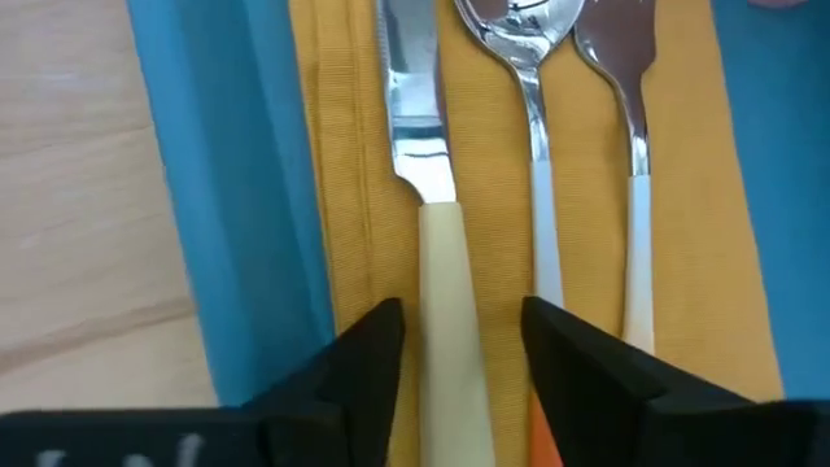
the yellow napkin at 493,261 less than 4 cm from the end effector fingertips
Answer yes or no. Yes
Along the viewing direction, how far away is the knife at 448,299, in centimetres? A rough figure will do. Just the number. 10
